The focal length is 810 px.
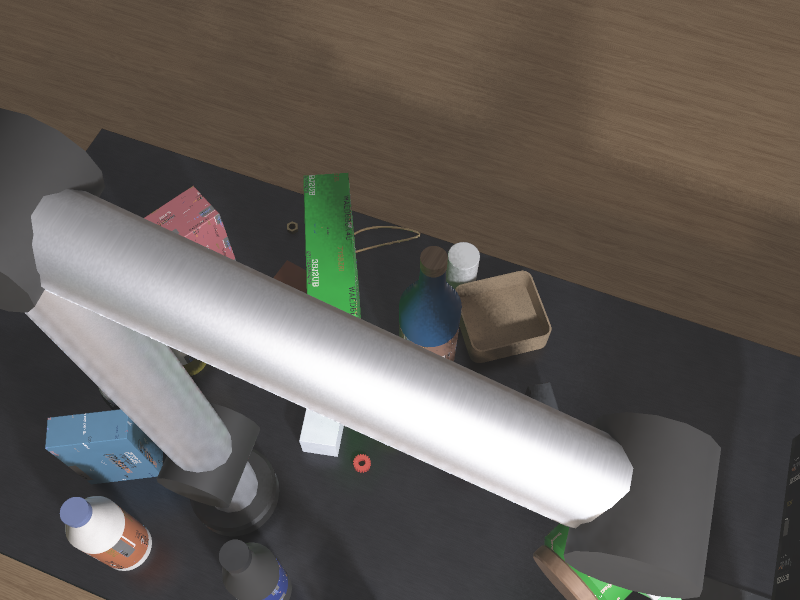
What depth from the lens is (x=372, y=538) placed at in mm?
1033

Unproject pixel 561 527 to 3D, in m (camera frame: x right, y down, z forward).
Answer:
(0.150, 0.212, 0.753)

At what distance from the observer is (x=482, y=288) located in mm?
1182

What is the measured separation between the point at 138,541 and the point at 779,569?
0.74 meters

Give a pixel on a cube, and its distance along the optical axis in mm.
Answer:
(320, 434), 1047 mm

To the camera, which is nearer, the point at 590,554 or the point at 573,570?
the point at 590,554

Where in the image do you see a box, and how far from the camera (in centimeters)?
[103,446], 94.3 centimeters

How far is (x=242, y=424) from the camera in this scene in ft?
2.92

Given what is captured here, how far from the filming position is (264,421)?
1.10m

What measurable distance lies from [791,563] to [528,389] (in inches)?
14.48

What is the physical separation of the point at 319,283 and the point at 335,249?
0.05 m

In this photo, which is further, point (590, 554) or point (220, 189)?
point (220, 189)

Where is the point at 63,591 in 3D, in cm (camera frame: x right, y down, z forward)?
(-73.9, 64.1, 177.8)

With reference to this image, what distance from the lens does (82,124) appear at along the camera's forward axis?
2.38m

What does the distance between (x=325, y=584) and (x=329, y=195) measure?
1.576 ft

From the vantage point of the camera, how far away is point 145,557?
1.02 m

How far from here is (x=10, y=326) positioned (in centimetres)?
117.1

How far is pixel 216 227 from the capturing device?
1.08m

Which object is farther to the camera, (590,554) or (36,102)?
(36,102)
